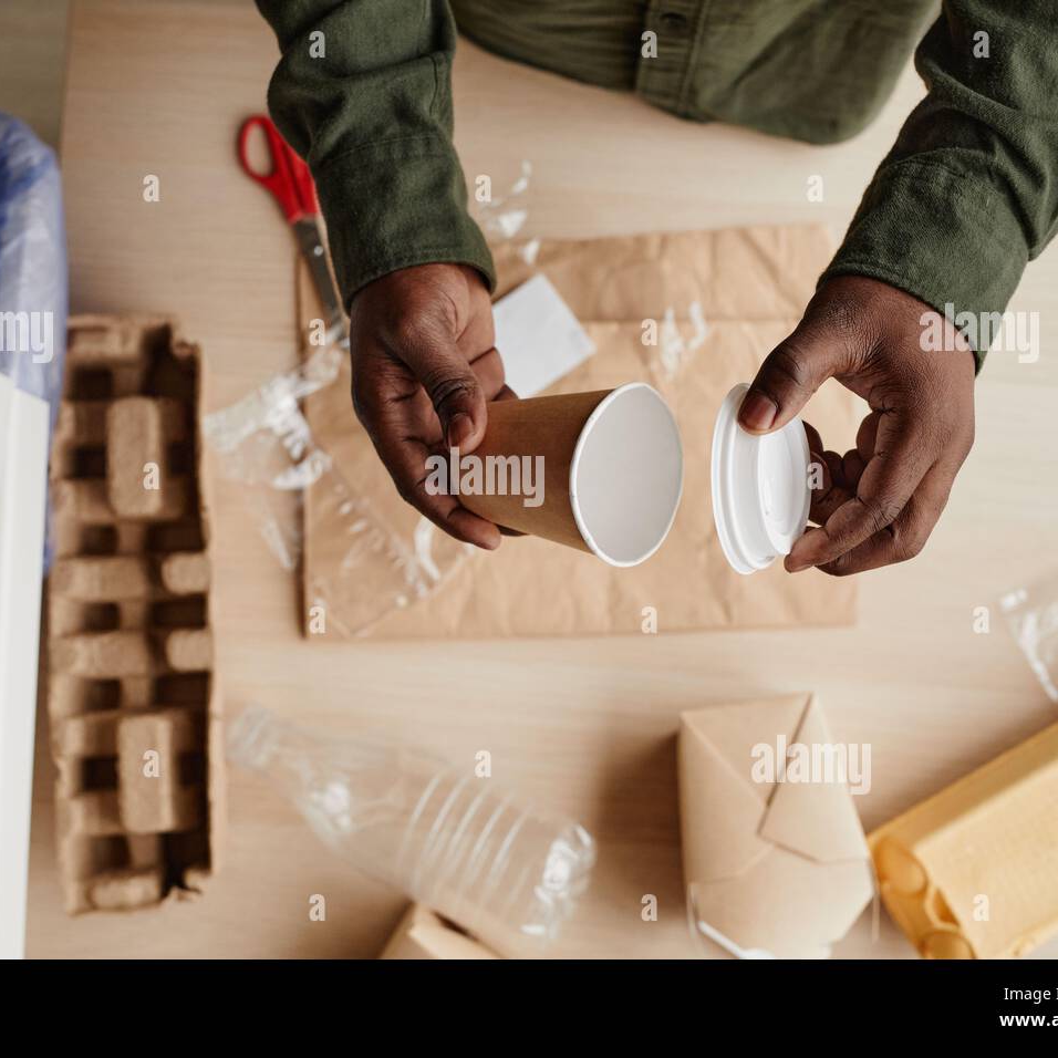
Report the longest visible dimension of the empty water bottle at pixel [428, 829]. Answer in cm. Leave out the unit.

20.8

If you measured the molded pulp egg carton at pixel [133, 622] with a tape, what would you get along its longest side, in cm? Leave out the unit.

31.0

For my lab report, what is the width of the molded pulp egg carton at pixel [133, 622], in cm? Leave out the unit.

8.5

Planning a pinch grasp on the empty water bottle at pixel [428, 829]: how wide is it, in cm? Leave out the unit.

7.3

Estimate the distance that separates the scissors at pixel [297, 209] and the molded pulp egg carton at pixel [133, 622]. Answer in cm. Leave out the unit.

24.5

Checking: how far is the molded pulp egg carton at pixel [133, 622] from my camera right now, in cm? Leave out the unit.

71.3

